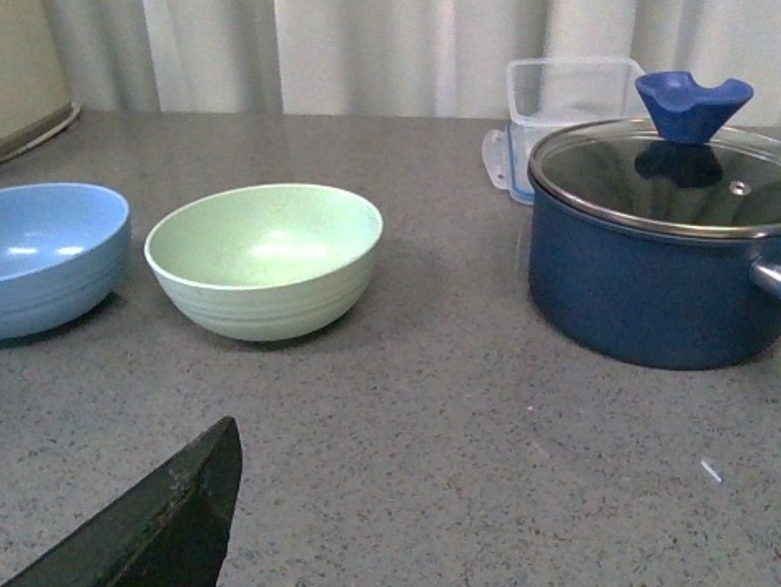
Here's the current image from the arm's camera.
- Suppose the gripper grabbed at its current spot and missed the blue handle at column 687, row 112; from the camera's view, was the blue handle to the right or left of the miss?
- right
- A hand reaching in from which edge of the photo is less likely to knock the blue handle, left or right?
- left
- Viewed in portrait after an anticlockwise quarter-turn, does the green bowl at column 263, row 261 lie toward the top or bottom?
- bottom
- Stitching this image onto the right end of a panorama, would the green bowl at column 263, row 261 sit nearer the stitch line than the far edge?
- yes
